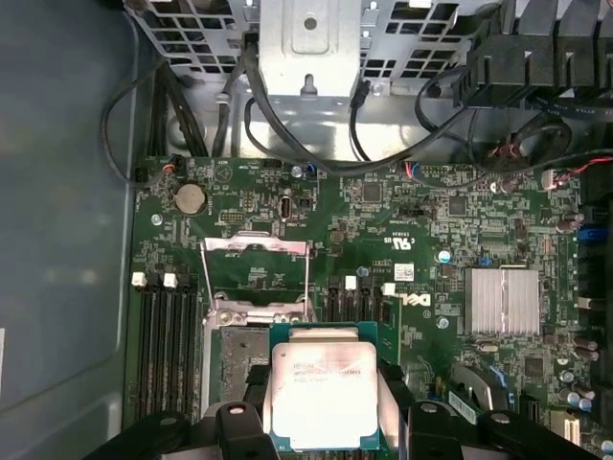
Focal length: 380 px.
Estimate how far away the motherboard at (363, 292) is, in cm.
25.4
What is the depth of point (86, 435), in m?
0.218
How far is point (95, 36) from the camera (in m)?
0.211
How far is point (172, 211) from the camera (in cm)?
26.0
